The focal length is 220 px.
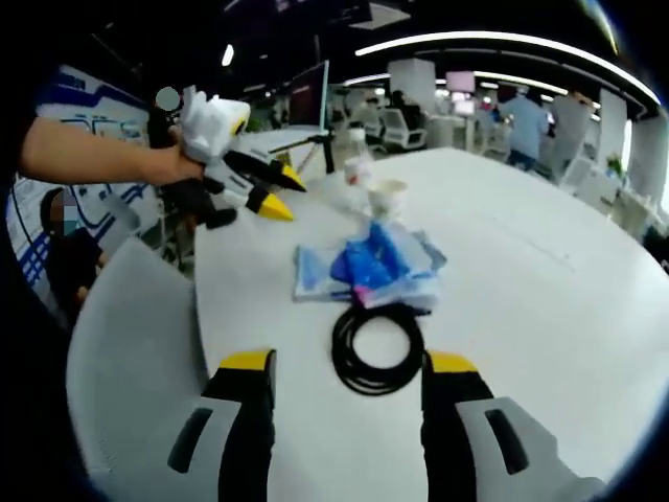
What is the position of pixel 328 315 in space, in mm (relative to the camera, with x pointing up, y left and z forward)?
(-77, 19, 274)

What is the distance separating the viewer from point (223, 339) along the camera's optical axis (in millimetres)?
252

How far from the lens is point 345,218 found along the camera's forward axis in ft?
1.517

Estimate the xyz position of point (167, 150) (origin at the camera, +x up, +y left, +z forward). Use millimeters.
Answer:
(133, 224, 191)

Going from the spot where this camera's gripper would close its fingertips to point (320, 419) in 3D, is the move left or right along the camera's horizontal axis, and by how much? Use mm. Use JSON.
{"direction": "left", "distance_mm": 34}

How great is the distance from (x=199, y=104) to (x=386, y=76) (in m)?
6.129

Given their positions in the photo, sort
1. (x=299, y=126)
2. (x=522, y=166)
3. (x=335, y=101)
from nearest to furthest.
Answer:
(x=299, y=126) < (x=522, y=166) < (x=335, y=101)

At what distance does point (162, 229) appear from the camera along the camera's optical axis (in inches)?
46.81

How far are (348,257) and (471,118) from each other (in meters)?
3.804

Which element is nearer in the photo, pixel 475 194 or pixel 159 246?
pixel 475 194

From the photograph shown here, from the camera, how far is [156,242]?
3.761 ft

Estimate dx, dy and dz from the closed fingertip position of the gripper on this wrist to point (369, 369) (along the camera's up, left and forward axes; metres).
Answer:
(-0.062, -0.015, 0.076)

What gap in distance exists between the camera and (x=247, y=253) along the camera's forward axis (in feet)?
1.318

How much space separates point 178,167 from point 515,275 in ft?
1.667

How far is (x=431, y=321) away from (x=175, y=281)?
1.330ft

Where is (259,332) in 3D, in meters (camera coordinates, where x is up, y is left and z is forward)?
(-0.100, 0.109, 0.260)

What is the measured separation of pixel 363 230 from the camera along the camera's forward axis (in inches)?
16.36

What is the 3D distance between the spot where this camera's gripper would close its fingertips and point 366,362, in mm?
108

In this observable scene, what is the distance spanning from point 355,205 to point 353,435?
0.448 metres

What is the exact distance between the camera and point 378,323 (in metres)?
0.253

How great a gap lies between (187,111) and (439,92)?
229.47 inches

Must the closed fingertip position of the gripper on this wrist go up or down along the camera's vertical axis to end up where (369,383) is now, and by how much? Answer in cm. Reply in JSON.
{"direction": "down", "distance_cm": 7.3}

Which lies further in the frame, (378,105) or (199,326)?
(378,105)

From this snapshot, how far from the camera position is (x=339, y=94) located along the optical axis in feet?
14.721

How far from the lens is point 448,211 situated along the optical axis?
44.5cm

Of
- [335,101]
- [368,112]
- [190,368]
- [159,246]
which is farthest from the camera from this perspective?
[335,101]

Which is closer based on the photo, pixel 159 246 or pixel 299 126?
pixel 299 126
